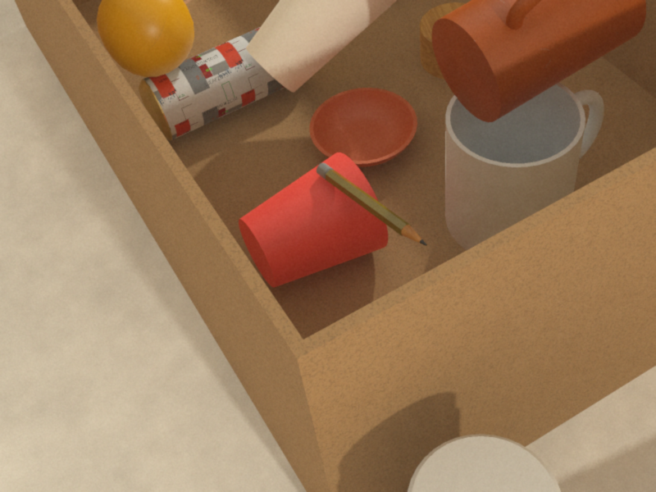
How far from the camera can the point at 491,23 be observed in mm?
526

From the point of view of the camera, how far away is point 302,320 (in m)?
0.610

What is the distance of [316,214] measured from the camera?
0.583m

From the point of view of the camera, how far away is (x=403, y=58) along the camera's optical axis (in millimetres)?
766

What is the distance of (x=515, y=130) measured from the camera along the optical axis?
2.095 feet

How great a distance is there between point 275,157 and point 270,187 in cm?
3.1

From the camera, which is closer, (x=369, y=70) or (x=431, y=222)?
(x=431, y=222)

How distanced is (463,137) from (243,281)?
0.304 meters

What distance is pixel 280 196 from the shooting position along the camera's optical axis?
59.7 cm

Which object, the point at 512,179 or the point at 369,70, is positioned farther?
the point at 369,70

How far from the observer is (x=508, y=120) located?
0.632 m

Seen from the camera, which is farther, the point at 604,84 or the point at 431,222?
the point at 604,84

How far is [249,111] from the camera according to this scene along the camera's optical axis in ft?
2.445

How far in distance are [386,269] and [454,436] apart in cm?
18.1

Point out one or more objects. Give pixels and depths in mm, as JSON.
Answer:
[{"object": "bowl", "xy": [364, 125], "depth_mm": 715}, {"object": "can", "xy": [207, 88], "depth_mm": 703}]

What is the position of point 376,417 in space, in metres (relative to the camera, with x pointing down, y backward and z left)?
(0.078, -0.408, -0.022)

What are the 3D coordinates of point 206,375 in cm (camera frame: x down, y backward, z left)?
(8.6, -59.5, 8.1)

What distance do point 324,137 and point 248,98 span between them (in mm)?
73
